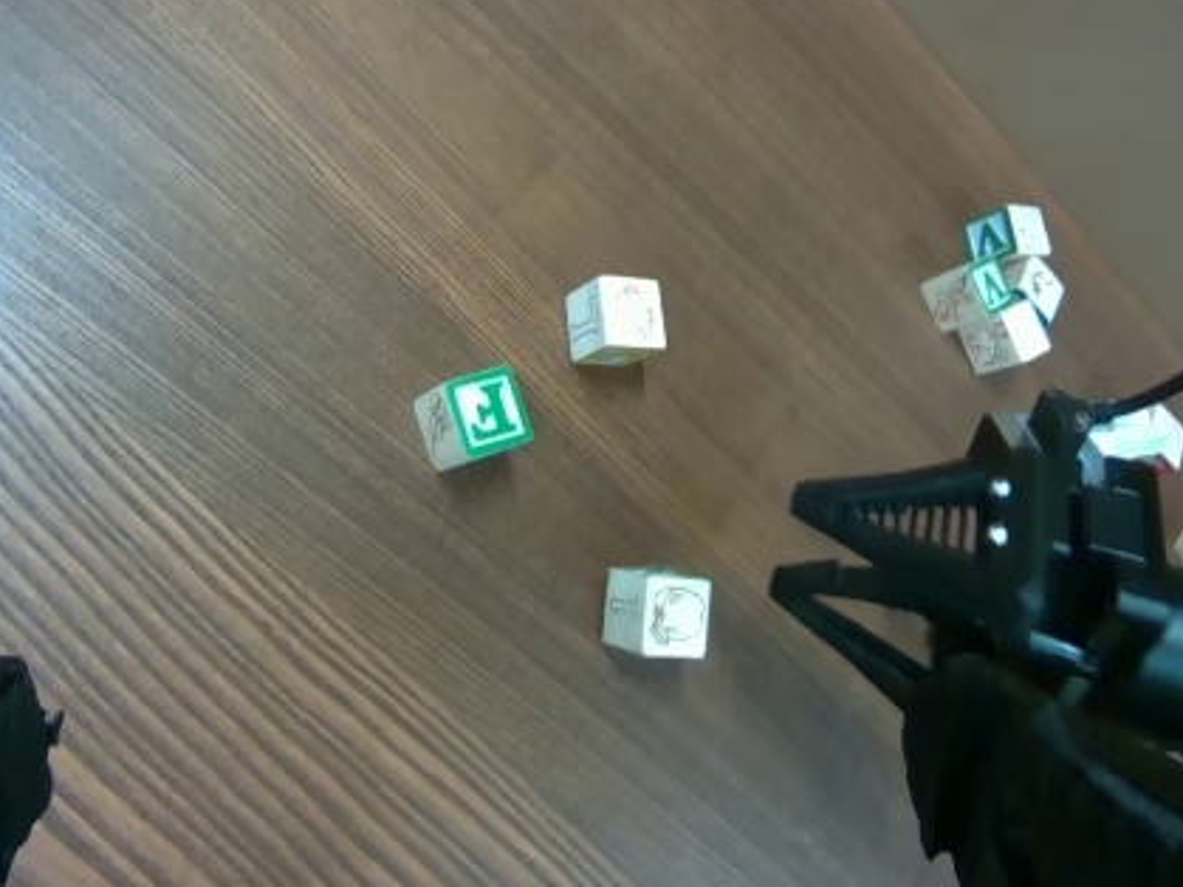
how far apart the pale wooden cube seen at (x=1006, y=340) and the plain pale cube seen at (x=616, y=303)
(A) 518 millimetres (B) 255 millimetres
B
For a 90 millimetres opening, is the plain pale cube seen at (x=616, y=303) narrow enough?
(A) Yes (B) No
A
At what distance from the camera does the plain pale cube seen at (x=616, y=303) appear?
(A) 374 millimetres (B) 780 millimetres
A
